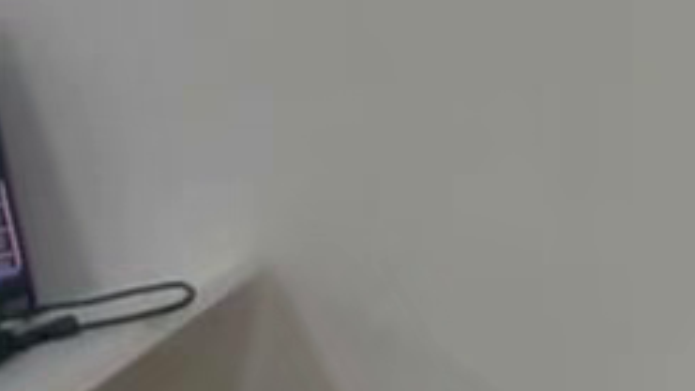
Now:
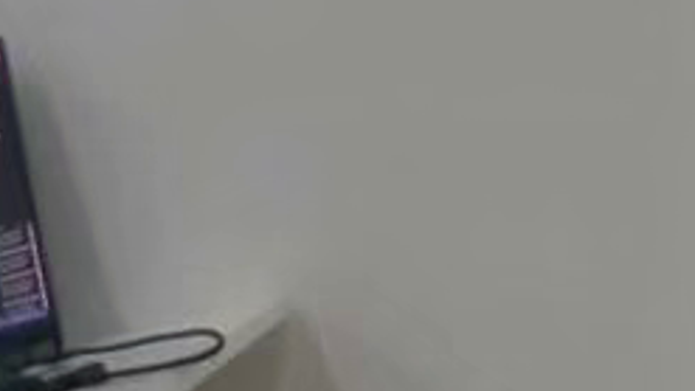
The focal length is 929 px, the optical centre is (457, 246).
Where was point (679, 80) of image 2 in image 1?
[646, 35]
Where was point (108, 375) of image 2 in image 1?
[80, 327]
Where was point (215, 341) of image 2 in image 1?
[186, 294]
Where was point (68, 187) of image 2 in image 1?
[40, 144]
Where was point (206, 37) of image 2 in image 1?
out of view
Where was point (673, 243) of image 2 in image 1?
[641, 197]
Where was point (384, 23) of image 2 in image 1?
out of view
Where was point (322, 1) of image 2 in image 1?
out of view
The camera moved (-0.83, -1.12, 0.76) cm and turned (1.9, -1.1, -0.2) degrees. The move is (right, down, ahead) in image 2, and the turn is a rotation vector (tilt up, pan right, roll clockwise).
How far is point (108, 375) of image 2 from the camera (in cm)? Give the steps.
Same point in image 1: (80, 327)
Lens distortion: small
Without the rotation = (80, 327) rotated by (-1.9, 1.1, 0.2) degrees = (99, 356)
Parallax in y = 356 − 375 = -19 px
Pixels from centre = 356 − 246 = 110 px
Depth = (focal length × move down − pixels from centre × move ahead) / parallax = (929 × (-1.12) − 110 × 0.76) / (-19) = (-1040.48 − 83.6) / (-19) = -1124.08 / (-19) = 59.2 cm
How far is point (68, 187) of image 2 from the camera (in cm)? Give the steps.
Same point in image 1: (40, 144)
Lens distortion: small
Without the rotation = (40, 144) rotated by (-1.9, 1.1, 0.2) degrees = (63, 174)
Parallax in y = 174 − 187 = -13 px
Pixels from centre = 174 − 246 = -72 px
Depth = (focal length × move down − pixels from centre × move ahead) / parallax = (929 × (-1.12) − (-72) × 0.76) / (-13) = (-1040.48 − (-54.72)) / (-13) = -985.76 / (-13) = 75.8 cm
